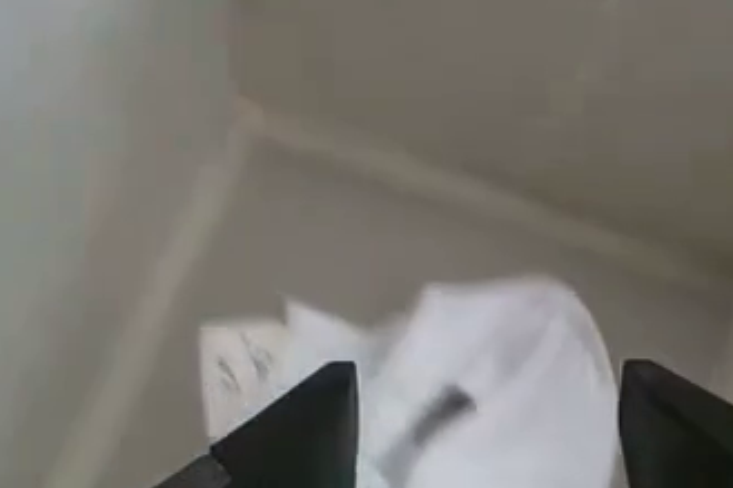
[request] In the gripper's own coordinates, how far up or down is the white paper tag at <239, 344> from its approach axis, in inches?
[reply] down: 3.3 in
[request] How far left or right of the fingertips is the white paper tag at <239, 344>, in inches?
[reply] left: 3.4 in
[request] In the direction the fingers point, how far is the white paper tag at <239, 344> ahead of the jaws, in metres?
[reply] roughly 0.183 m
